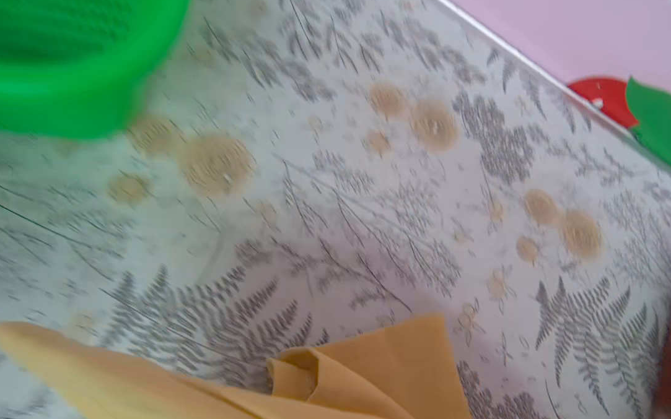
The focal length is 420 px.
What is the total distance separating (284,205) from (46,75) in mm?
146

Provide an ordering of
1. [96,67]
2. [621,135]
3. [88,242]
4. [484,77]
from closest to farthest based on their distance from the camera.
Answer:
[96,67] < [88,242] < [484,77] < [621,135]

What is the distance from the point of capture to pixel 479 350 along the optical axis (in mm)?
280

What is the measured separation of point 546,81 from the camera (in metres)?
0.396

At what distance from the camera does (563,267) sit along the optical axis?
32.5cm

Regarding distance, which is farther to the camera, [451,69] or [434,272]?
[451,69]

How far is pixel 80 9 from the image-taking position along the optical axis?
290 mm

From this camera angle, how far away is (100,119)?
0.791 ft

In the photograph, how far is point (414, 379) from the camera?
0.808 feet

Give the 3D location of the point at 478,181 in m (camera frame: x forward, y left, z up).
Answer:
(0.333, -0.112, 0.019)

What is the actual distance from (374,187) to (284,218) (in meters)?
0.071

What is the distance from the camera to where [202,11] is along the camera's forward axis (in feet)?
1.056

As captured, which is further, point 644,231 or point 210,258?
point 644,231

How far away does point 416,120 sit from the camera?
0.339m

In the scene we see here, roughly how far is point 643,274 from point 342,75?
292 millimetres

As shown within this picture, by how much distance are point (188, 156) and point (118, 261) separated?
76mm

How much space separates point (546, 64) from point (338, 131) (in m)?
0.243

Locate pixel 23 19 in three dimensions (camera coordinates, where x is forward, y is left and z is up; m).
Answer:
(0.277, 0.197, 0.111)

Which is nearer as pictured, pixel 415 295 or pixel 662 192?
pixel 415 295

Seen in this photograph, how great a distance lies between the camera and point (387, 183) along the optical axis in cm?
31.0

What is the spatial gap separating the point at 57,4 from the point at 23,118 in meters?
0.105

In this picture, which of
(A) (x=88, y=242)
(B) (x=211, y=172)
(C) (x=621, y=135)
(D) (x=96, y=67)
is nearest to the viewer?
(D) (x=96, y=67)

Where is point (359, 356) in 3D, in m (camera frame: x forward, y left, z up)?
(0.245, -0.014, -0.083)
